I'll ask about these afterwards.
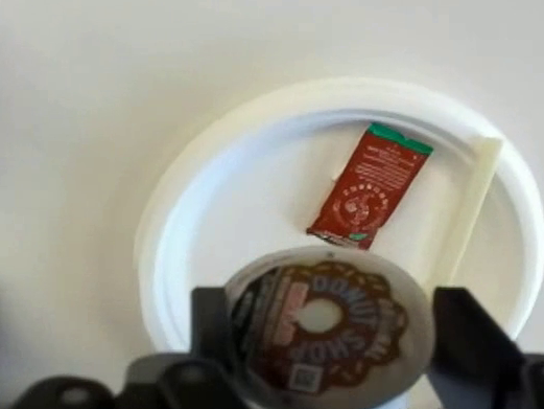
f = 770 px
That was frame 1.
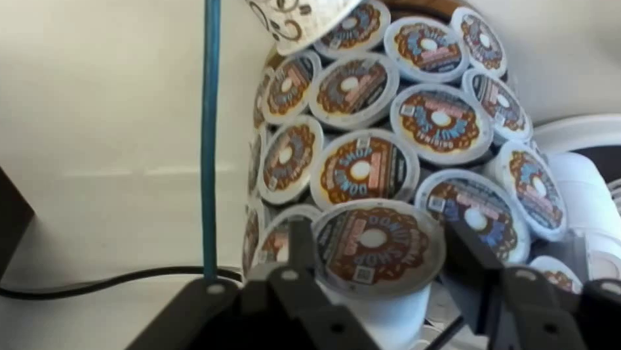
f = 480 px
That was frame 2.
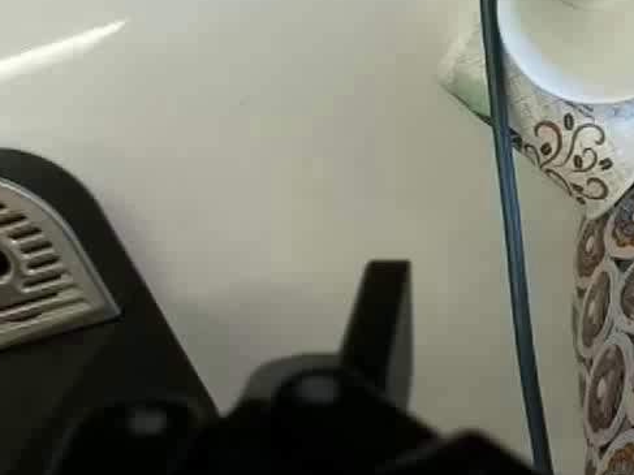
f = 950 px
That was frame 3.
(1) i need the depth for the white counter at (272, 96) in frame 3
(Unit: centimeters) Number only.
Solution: 57.1
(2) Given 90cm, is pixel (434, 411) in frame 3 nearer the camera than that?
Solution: yep
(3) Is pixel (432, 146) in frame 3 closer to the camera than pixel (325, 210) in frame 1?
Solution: nope
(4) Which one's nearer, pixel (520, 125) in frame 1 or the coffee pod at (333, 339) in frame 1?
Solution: coffee pod at (333, 339) in frame 1
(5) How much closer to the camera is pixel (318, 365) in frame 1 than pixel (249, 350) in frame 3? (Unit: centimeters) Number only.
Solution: 51.4
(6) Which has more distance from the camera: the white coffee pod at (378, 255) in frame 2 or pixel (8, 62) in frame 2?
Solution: pixel (8, 62) in frame 2
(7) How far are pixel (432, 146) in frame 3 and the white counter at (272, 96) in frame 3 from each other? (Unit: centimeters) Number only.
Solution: 9.8
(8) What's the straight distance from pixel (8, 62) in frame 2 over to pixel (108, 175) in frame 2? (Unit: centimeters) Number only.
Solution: 13.7
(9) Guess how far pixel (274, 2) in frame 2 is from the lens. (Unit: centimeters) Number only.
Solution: 27.3
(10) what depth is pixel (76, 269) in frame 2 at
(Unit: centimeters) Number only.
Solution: 60.1
